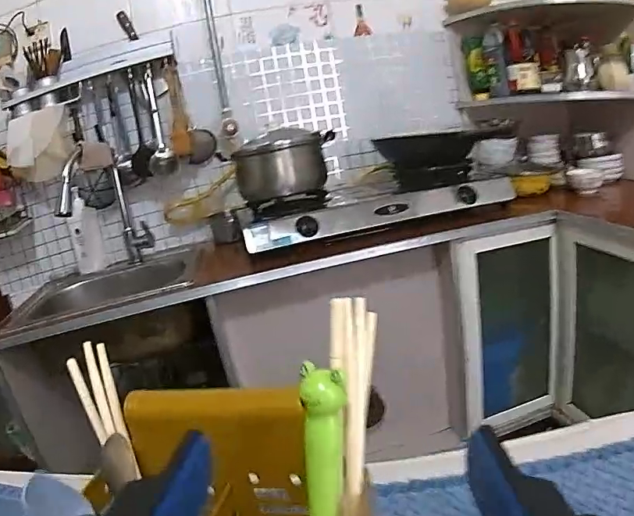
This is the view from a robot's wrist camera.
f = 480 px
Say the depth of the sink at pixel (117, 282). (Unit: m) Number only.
1.23
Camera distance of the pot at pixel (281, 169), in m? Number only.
1.19
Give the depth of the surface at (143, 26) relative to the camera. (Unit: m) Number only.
1.39
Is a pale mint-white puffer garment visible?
no
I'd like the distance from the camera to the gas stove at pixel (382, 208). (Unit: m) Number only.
1.15
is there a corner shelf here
yes
